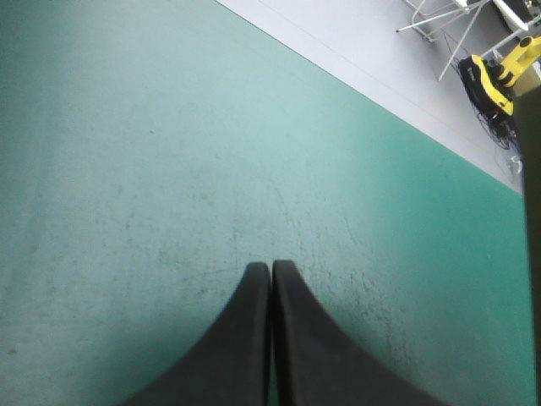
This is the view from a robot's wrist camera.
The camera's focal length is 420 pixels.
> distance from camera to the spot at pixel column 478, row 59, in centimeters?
Around 337.8 centimeters.
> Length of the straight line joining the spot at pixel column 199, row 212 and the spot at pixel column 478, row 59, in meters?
Around 3.647 meters, point to point.
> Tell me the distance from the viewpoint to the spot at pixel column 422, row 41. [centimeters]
It's 311.7 centimeters away.
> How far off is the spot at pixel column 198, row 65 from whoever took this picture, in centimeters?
It's about 41.3 centimeters away.
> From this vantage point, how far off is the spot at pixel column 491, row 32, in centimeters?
Depth: 407.8 centimeters.
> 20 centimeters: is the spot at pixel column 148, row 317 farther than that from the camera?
Yes.
